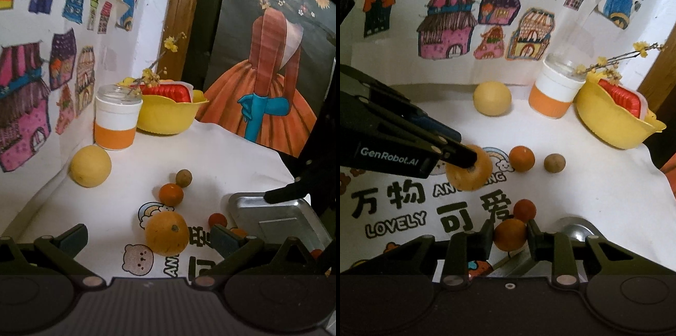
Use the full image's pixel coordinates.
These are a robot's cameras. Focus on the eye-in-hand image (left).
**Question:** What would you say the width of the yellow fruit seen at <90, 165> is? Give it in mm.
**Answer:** Looks like 55 millimeters.

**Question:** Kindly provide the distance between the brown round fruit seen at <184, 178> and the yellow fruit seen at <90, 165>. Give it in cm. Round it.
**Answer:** I'd say 14 centimeters.

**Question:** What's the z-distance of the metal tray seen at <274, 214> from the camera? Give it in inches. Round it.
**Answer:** About 11 inches from the camera.

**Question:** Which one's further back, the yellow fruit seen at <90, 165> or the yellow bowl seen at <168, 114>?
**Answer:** I'd go with the yellow bowl.

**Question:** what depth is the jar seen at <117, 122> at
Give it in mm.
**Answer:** The jar seen at <117, 122> sits about 316 millimeters away.

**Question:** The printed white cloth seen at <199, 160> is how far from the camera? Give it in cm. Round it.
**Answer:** I'd estimate 38 centimeters.

